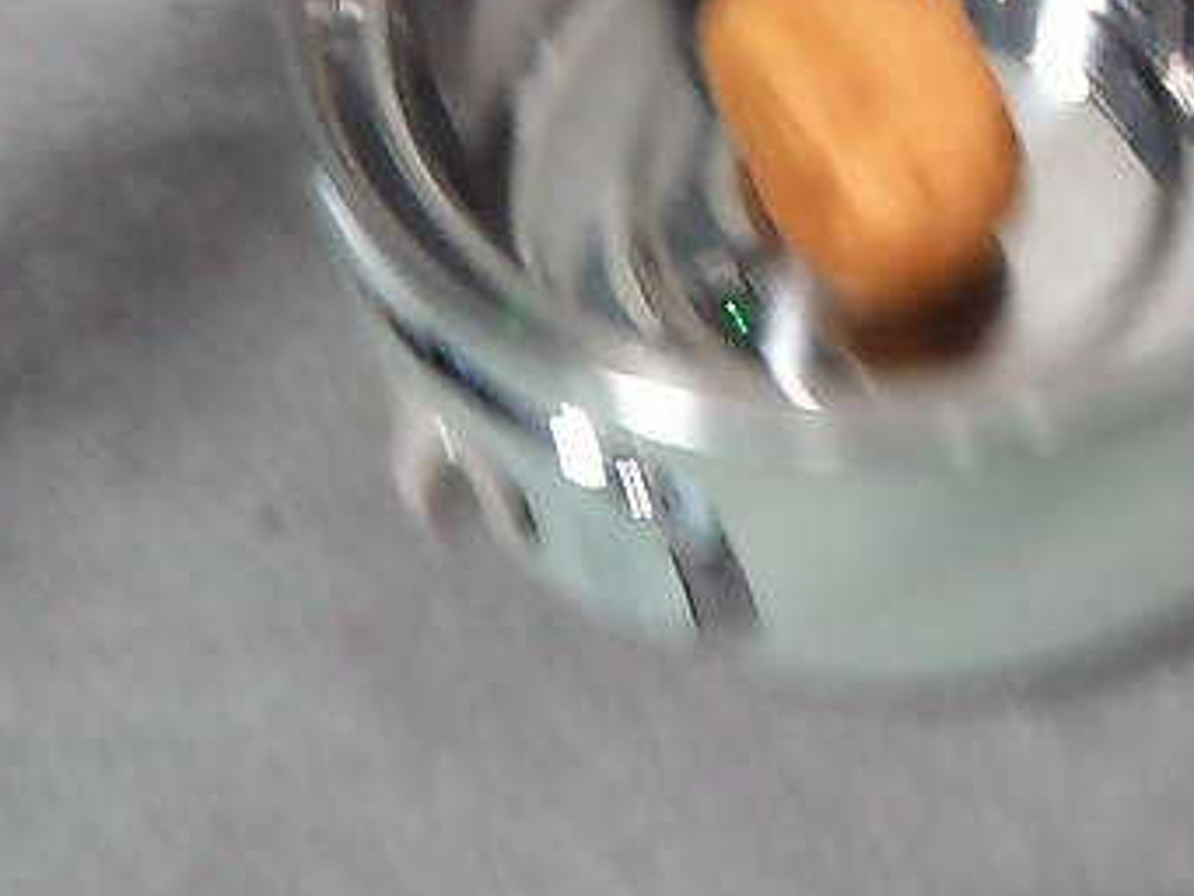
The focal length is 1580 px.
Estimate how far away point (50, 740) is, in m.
0.413
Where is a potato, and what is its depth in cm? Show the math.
Pixel: (866, 127)
Edge pixels: (748, 168), (986, 58)
Apparent size = sqrt((986 - 748)^2 + (168 - 58)^2) = 262 px
Actual size ≈ 5.5 cm
Distance = focal length * actual size / apparent size = 1580 * 5.5 / 262 = 33.2 cm
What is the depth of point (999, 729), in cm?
37.9
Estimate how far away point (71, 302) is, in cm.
46.0
